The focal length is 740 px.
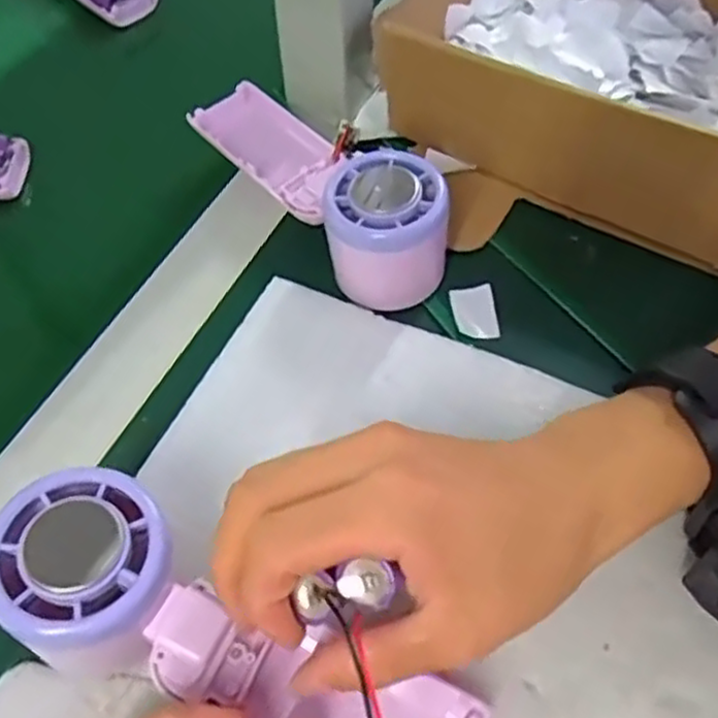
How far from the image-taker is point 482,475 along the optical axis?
0.227 meters

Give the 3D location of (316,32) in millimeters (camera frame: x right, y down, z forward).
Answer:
(-23, -172, 392)

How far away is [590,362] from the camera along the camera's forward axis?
13.40 inches

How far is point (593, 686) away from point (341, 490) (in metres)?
0.125

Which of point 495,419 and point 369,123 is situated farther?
point 369,123

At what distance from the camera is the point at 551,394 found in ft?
1.043

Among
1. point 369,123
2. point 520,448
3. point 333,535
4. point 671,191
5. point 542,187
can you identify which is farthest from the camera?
point 369,123

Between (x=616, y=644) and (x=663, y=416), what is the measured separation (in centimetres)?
8.4

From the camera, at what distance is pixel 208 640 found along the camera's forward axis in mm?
240

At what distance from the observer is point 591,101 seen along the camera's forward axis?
33.3 cm

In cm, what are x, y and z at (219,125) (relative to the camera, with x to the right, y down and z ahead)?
(-7.5, -12.6, 40.0)

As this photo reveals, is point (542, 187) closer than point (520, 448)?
No

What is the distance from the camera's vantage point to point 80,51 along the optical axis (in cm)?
56.0

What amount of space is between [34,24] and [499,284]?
41.7cm

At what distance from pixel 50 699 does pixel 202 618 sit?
0.066 meters

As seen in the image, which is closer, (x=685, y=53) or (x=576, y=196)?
(x=576, y=196)

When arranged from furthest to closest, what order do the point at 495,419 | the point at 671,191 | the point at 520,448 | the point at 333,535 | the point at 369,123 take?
the point at 369,123 → the point at 671,191 → the point at 495,419 → the point at 520,448 → the point at 333,535

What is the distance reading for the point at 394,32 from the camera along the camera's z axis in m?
0.367

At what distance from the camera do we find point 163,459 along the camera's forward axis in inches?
12.07

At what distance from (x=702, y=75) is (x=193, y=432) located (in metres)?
0.357

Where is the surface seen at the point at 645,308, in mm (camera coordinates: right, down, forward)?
(138, -24, 357)

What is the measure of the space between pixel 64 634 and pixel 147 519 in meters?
0.041

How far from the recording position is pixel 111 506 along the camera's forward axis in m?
0.240
